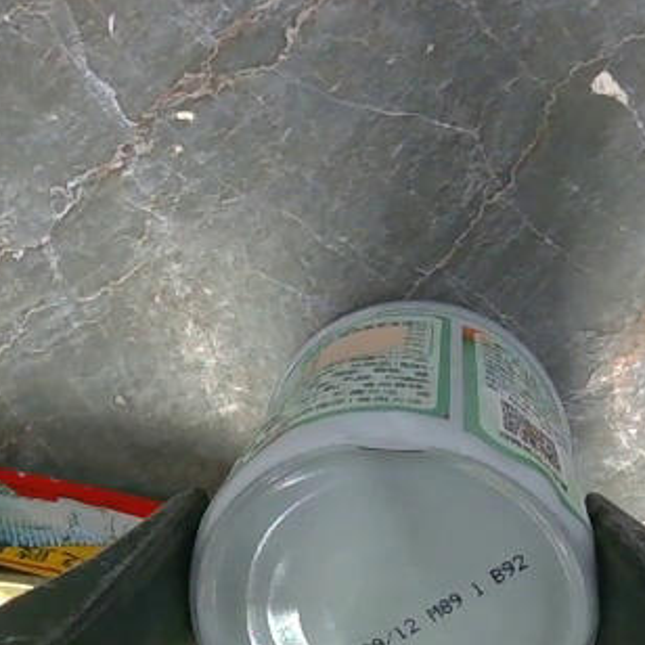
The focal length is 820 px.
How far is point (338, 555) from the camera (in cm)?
12.3
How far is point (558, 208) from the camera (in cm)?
16.9
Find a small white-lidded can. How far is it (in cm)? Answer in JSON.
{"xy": [394, 595], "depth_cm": 12.5}
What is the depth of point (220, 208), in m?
0.17
